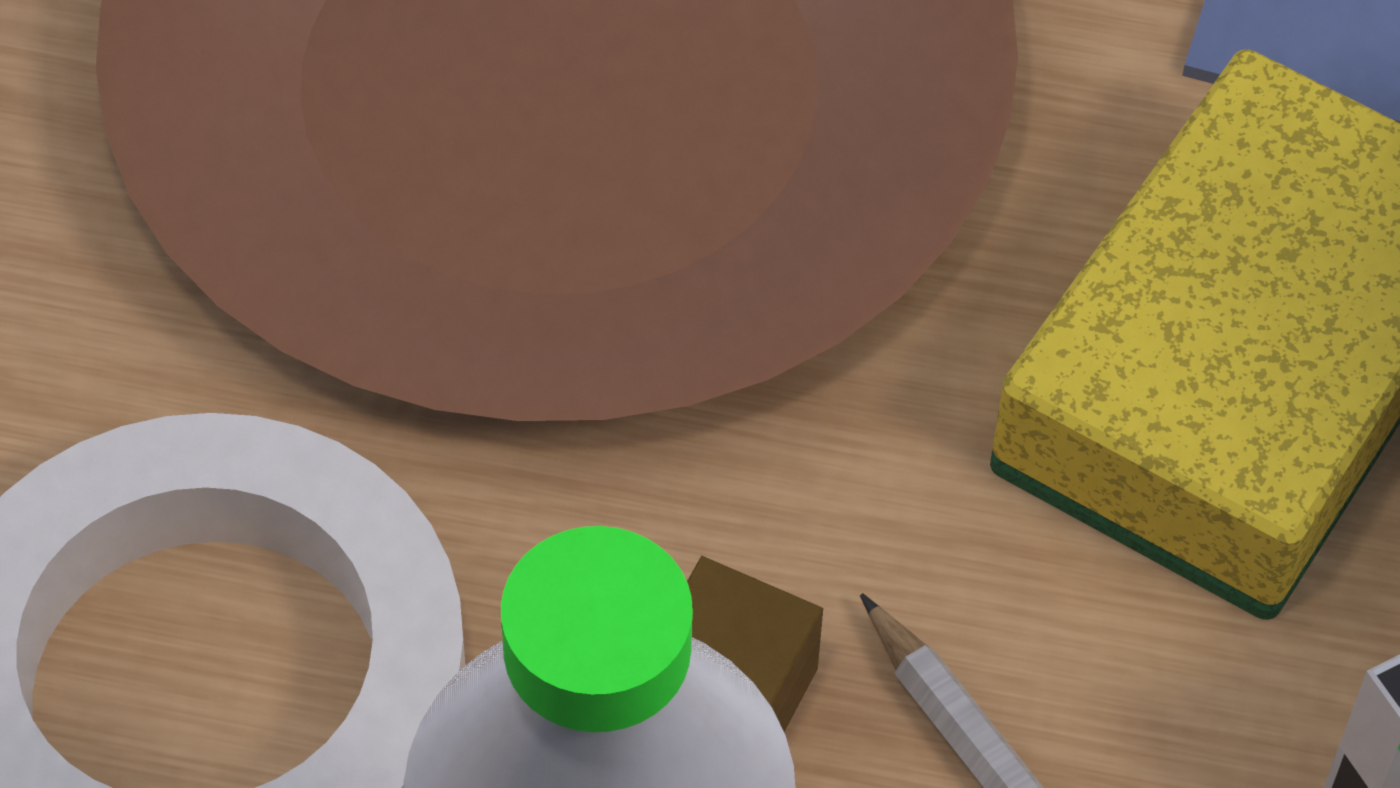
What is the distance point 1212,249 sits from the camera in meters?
0.815

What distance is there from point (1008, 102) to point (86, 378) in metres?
0.225

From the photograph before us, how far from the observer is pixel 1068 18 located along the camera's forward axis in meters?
0.897

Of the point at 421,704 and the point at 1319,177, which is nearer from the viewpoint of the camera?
the point at 421,704

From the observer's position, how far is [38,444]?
2.712 ft

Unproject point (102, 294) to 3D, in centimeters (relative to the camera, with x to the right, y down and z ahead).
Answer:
(-14.0, -2.3, 84.9)

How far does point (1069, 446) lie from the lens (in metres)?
0.798

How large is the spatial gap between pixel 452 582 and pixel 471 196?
118mm

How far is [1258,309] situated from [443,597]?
19.3 centimetres

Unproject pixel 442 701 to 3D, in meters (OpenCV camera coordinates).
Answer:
(-0.044, 0.053, 0.620)

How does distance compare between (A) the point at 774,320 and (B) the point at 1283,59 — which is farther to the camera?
(B) the point at 1283,59

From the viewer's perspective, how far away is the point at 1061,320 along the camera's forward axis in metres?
0.804

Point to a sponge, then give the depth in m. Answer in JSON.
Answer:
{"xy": [1226, 343], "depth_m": 0.802}

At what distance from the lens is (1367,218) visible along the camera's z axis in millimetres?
821

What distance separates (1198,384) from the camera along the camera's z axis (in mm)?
796

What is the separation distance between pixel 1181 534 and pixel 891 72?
0.145m

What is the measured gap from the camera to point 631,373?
2.685 feet

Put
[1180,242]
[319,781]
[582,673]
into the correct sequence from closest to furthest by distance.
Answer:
[582,673], [319,781], [1180,242]
